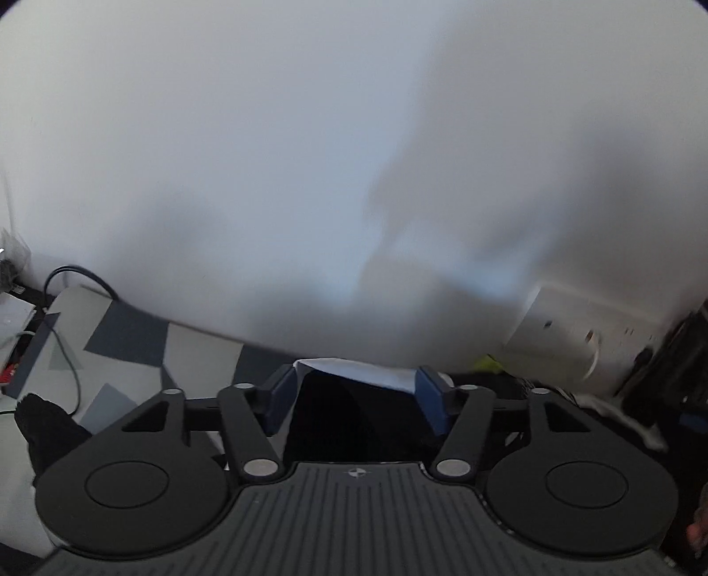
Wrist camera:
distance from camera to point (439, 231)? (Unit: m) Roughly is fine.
0.31
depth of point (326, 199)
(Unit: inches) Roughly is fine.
11
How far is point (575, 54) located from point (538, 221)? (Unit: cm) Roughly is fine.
18
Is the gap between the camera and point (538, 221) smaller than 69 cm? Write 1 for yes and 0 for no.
1
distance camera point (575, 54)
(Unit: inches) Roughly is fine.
7
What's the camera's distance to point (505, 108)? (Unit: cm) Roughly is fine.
23
